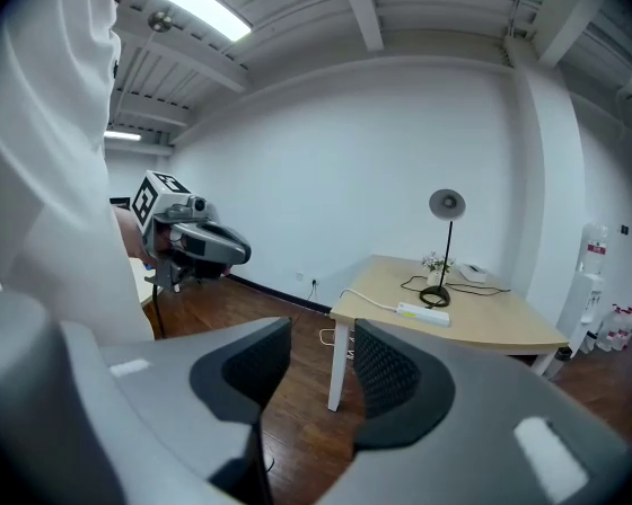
Given the spot at pixel (391, 127) and the lamp at (447, 204), the farther one from the lens is the spot at pixel (391, 127).
The z-distance from the camera to the spot at pixel (325, 309) is 1820 millimeters.
Ranking the spot at pixel (362, 235) and the strip at (423, 312) by depth, the farther comes out as the spot at pixel (362, 235).
Measured from the camera, the spot at pixel (351, 90) is 1161 millimeters away.
From the lens, the spot at pixel (351, 174) is about 1371 millimeters away.
